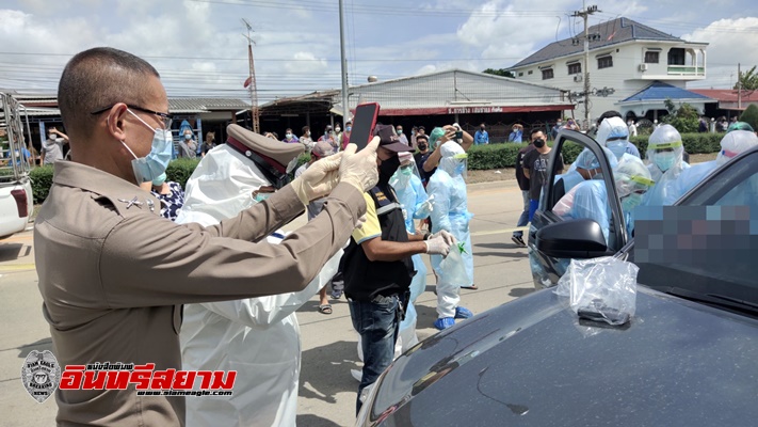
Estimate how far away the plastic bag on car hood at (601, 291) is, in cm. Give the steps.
Opposite edges: (554, 291), (636, 291)
Real span ≈ 28.1 cm
Span in the image = 636 − 554 = 82 px
Focal length ≈ 540 px
Depth = focal length × real span / span in the image = 540 × 28.1 / 82 = 185.0 cm
